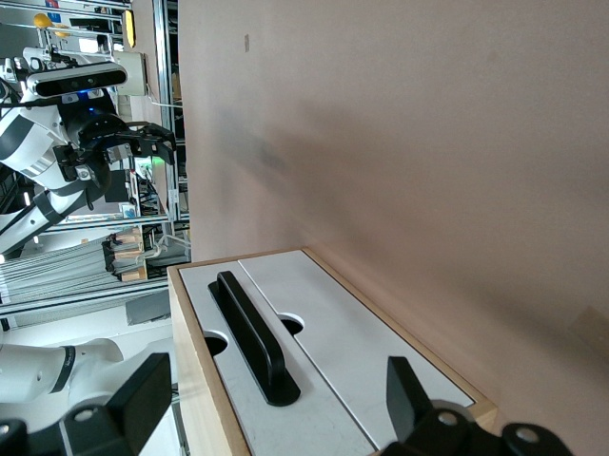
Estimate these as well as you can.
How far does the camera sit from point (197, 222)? Looks like 122.5 centimeters.
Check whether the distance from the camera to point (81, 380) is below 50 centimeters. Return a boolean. false
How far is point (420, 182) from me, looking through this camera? Roughly 35.2 centimeters.
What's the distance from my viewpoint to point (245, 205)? 78.6 centimeters, roughly.
